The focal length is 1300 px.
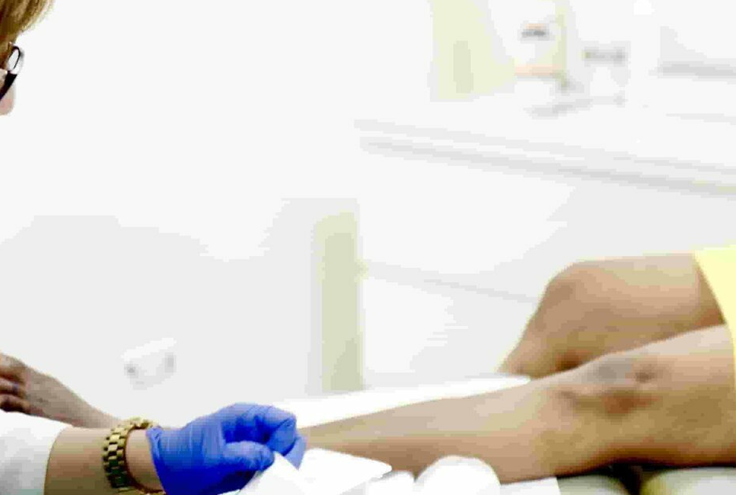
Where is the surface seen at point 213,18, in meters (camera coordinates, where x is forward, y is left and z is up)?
(2.37, 0.28, 0.42)

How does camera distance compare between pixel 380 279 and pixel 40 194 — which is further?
pixel 380 279

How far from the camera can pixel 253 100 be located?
250 cm

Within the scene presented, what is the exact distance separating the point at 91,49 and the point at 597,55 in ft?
3.33

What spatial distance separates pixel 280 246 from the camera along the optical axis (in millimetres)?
2640

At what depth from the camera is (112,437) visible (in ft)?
4.18

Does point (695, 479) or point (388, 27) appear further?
point (388, 27)

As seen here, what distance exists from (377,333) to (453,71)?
63 cm

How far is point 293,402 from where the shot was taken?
1.56m

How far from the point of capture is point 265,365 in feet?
8.72

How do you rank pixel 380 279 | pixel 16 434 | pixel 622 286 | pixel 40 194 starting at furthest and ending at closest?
1. pixel 380 279
2. pixel 40 194
3. pixel 622 286
4. pixel 16 434

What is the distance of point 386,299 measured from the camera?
100 inches

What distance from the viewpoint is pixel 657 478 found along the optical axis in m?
1.38

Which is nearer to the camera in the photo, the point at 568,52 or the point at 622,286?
the point at 622,286

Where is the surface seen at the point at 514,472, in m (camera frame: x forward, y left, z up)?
(1.35, -0.15, -0.23)

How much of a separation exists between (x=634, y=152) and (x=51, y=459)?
4.11 ft

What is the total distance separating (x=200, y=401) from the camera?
2536 millimetres

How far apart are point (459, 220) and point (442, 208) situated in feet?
0.14

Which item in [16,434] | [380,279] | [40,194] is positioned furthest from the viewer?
[380,279]

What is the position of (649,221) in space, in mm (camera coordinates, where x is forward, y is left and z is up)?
(2215, -477, 44)

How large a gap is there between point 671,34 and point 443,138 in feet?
1.96

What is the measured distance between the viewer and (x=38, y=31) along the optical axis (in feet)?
6.91

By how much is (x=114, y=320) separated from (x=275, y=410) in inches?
42.5
